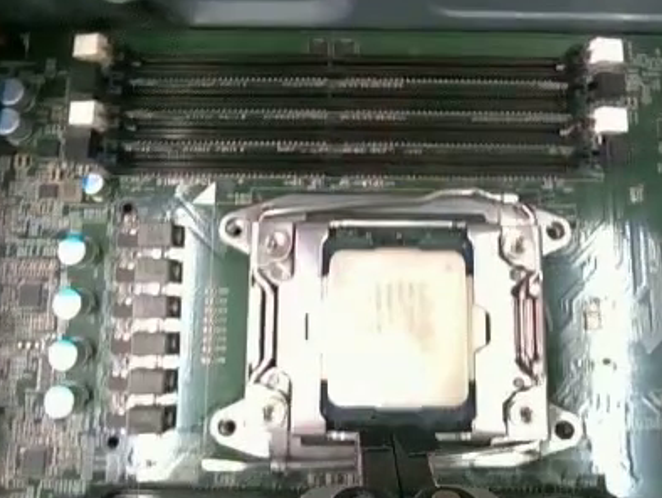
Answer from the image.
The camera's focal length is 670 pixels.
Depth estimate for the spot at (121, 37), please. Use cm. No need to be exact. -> I'd say 20 centimetres.
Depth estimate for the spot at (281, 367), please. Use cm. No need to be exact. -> I'd say 19 centimetres.
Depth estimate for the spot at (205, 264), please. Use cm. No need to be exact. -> I'd say 20 centimetres.
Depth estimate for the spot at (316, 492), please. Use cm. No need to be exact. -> I'd say 12 centimetres.
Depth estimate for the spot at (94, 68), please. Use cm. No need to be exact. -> I'd say 19 centimetres.
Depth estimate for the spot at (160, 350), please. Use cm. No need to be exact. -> I'd say 19 centimetres.
